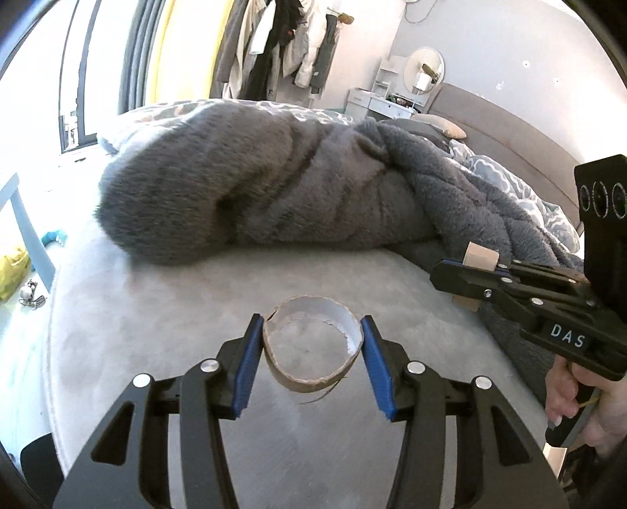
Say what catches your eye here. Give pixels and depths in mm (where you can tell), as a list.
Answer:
- headboard [510,133]
- torn brown cardboard tube ring [310,352]
- pale grey bed sheet [157,313]: 158 mm
- thick grey fleece blanket [274,188]: 204 mm

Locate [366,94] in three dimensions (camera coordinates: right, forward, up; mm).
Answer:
(490, 1768, 1503)

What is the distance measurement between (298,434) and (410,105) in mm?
2260

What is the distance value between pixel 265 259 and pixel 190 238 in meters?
0.088

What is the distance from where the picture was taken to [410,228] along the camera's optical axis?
295 millimetres

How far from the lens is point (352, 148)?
9.89 inches

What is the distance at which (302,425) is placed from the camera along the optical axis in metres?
0.131

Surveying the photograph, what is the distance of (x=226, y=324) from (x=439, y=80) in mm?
2334

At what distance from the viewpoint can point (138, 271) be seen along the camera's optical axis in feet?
0.589

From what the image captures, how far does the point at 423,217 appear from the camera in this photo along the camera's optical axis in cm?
29.0

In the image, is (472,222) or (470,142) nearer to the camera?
(472,222)

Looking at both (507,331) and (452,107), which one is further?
(452,107)

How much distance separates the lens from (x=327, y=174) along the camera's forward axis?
219mm

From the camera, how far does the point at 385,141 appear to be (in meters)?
0.287

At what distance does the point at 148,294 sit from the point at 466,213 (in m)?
0.350

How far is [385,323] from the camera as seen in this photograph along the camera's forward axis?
22.9 centimetres

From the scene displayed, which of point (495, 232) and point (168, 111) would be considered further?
point (168, 111)

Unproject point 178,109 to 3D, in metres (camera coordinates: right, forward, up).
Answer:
(-0.374, 0.498, 0.423)
